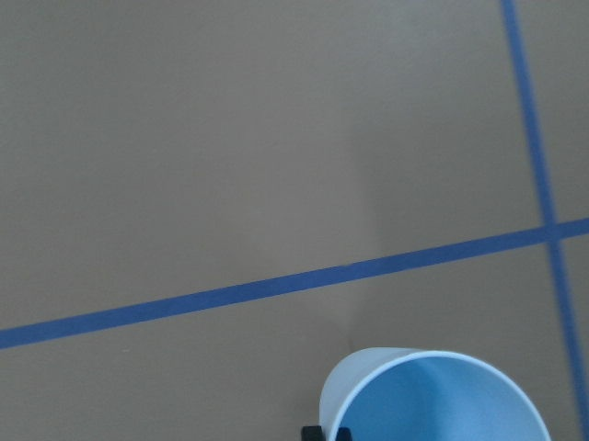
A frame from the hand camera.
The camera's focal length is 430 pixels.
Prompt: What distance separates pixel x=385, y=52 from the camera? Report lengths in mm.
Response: ~267mm.

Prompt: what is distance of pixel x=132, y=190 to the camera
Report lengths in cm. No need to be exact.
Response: ~25cm.

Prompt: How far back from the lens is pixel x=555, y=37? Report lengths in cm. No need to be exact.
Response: ~28cm.

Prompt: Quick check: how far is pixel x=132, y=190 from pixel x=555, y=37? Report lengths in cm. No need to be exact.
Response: ~29cm.

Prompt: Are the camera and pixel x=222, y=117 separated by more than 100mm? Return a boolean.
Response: True

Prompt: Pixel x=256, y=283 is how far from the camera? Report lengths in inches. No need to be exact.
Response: ~10in.

